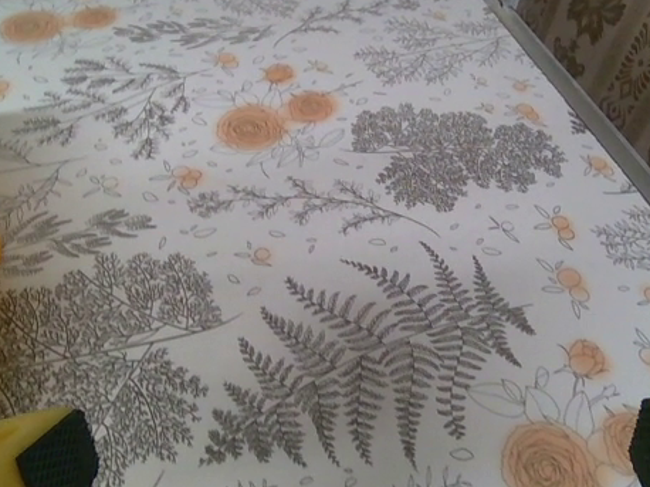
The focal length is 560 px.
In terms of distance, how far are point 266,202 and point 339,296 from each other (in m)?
0.069

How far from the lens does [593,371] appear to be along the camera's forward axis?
0.811 ft

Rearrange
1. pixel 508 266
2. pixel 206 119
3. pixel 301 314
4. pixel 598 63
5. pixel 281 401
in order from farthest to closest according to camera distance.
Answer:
1. pixel 598 63
2. pixel 206 119
3. pixel 508 266
4. pixel 301 314
5. pixel 281 401

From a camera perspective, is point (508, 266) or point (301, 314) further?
point (508, 266)

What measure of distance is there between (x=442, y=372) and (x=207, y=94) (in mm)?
222

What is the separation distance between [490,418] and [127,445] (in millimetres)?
147

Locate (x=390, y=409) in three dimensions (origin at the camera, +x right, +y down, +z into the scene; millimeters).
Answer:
(28, 69, 234)

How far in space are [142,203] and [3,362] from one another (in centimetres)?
9.7

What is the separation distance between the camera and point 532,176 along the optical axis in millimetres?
320

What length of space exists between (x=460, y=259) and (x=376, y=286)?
4.8 centimetres

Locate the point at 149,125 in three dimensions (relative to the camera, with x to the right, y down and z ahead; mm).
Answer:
(-103, -69, 329)

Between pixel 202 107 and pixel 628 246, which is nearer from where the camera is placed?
pixel 628 246

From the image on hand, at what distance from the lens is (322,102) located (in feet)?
1.148

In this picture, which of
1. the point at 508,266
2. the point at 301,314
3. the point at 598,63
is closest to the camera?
the point at 301,314

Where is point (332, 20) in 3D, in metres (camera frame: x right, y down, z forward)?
(0.006, -0.166, 0.407)

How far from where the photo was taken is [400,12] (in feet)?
1.377

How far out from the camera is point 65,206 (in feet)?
0.950

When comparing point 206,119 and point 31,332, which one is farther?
point 206,119

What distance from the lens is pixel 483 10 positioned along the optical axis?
1.405 feet

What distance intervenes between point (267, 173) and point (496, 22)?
23.9 centimetres

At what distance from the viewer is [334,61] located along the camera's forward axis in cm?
37.7

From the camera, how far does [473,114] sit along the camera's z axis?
1.152 feet

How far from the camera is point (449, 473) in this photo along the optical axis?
0.219 m
